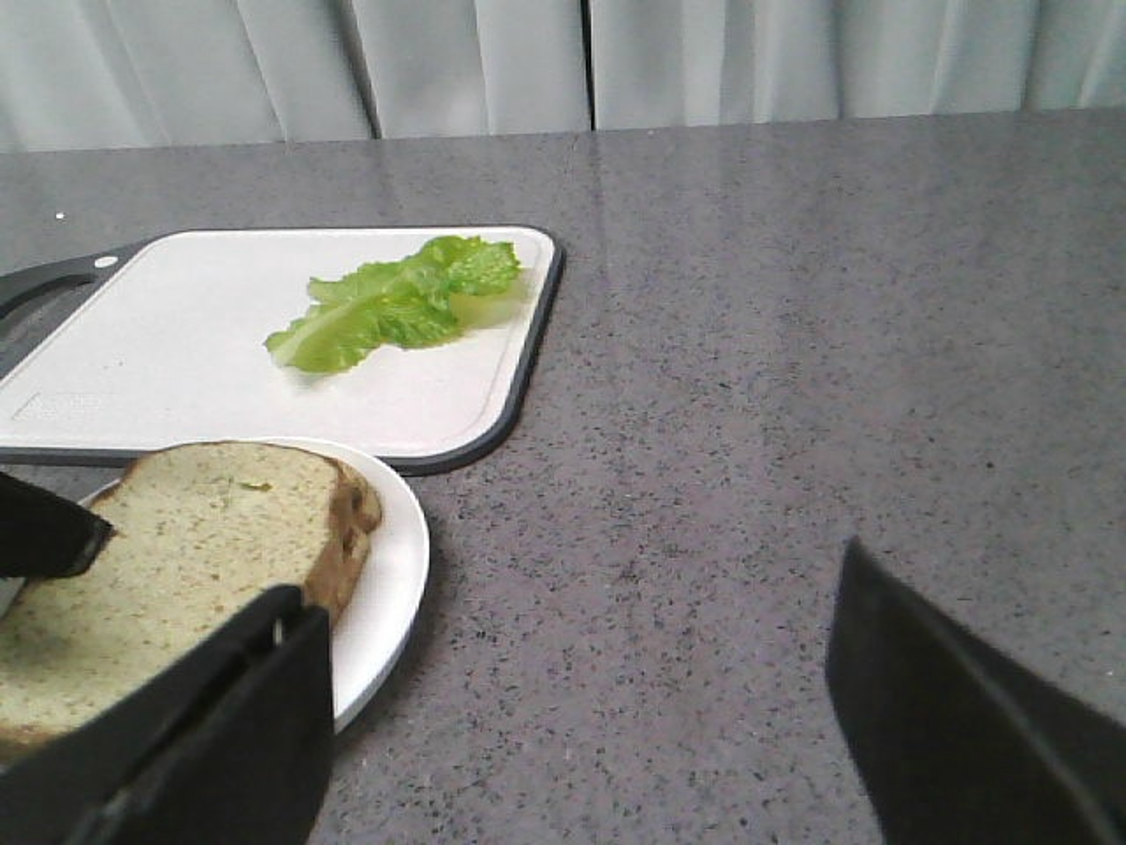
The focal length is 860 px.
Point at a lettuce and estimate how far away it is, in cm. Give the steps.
Location: (396, 303)
Edges: (266, 347), (518, 264)
Apparent span = √((518 − 266)² + (347 − 264)²) = 265 px
Actual span ≈ 15.0 cm
Distance = focal length × actual span / apparent span = 860 × 15.0 / 265 = 48.7 cm
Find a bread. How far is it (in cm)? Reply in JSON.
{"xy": [217, 523], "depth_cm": 34.4}
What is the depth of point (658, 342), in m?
0.482
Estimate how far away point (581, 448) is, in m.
0.419
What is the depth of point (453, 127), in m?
0.767
